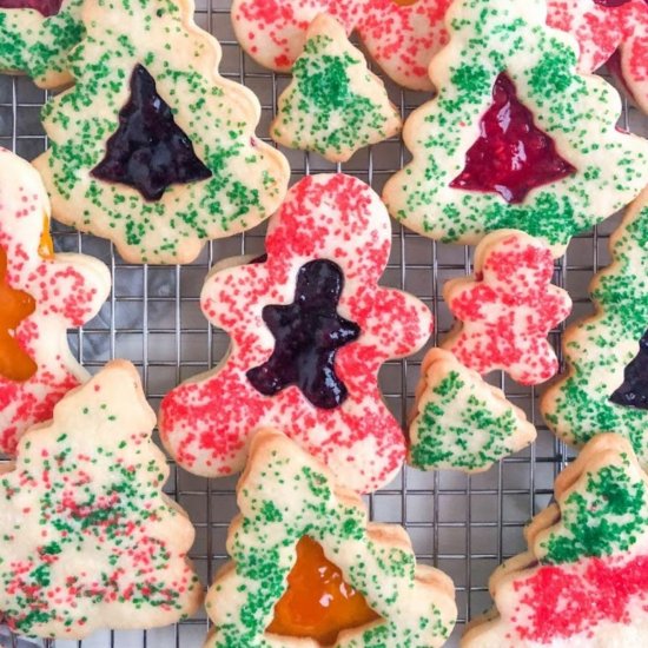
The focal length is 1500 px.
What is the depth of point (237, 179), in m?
0.387
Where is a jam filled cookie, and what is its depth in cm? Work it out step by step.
Position in the image: (304, 343)
Opposite edges: (236, 470), (363, 183)
Size in pixels = sqrt((363 - 236)^2 + (470 - 183)^2) = 314 px
Actual size: about 8.2 cm
Distance = focal length * actual size / size in pixels = 1500 * 8.2 / 314 = 39.2 cm
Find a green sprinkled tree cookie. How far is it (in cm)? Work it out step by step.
Position in the image: (334, 98)
Opposite edges: (322, 14), (342, 160)
Size in pixels = sqrt((342 - 322)^2 + (160 - 14)^2) = 147 px
Actual size: about 3.8 cm
Distance = focal length * actual size / size in pixels = 1500 * 3.8 / 147 = 38.8 cm
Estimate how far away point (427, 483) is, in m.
0.418
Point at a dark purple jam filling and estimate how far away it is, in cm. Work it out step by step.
Position in the image: (308, 338)
Opposite edges: (302, 392), (323, 260)
Size in pixels = sqrt((323 - 302)^2 + (392 - 260)^2) = 134 px
Actual size: about 3.5 cm
Distance = focal length * actual size / size in pixels = 1500 * 3.5 / 134 = 39.2 cm
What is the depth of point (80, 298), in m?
0.384
